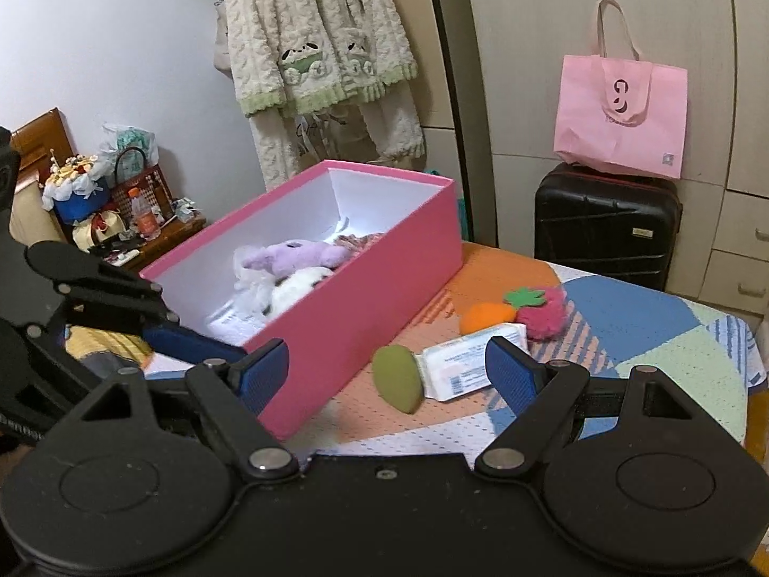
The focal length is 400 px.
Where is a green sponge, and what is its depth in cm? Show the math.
Pixel: (397, 377)
Edge pixels: (386, 345), (409, 414)
Span in the image = √((409 - 386)² + (414 - 345)²) = 73 px
Real span ≈ 6.0 cm
Distance = focal length × real span / span in the image = 400 × 6.0 / 73 = 32.9 cm
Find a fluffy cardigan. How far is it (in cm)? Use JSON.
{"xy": [313, 20], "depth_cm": 93.7}
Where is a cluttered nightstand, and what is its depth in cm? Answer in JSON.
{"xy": [126, 217], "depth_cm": 113.2}
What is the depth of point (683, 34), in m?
0.607
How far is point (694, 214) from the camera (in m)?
0.824
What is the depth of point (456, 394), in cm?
30.0
